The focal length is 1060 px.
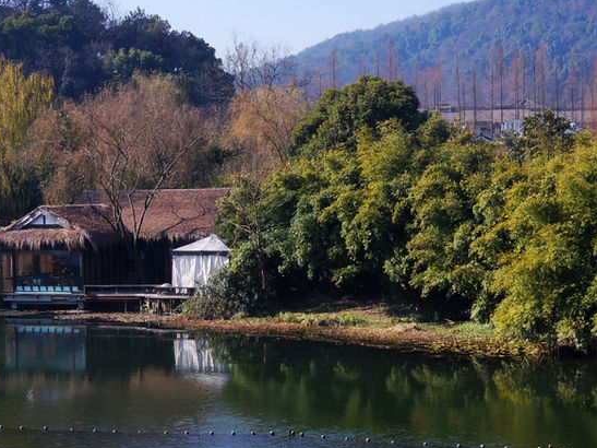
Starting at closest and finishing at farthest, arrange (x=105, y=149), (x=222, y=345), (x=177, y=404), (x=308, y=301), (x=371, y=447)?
(x=371, y=447) < (x=177, y=404) < (x=222, y=345) < (x=308, y=301) < (x=105, y=149)

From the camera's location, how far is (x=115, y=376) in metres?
20.4

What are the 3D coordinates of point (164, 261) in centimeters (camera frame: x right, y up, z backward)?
(-422, -120, -3392)

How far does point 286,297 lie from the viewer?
2958cm

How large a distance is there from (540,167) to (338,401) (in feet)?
26.3

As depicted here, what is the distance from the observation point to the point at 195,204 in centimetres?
3386

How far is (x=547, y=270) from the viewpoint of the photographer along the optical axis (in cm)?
2065

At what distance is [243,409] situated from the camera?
16873 mm

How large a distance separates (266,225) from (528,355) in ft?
33.2

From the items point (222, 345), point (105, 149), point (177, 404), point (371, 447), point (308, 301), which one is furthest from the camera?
point (105, 149)

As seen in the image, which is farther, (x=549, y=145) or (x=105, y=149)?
(x=105, y=149)

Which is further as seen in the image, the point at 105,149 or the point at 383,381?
the point at 105,149

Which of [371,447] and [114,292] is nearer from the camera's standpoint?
[371,447]

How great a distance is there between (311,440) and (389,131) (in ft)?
50.8

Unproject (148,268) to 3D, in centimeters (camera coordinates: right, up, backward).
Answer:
(-471, -141, -3404)

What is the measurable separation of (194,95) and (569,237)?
40257 mm

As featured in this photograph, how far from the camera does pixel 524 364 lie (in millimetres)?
20643

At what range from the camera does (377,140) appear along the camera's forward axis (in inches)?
1200

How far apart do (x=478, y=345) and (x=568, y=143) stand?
6.62 metres

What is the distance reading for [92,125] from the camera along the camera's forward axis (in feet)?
123

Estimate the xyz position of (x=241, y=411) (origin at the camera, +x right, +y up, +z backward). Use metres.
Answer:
(-0.88, -2.94, -16.69)

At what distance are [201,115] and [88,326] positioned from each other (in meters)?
21.7

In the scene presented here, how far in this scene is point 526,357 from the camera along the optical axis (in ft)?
70.1
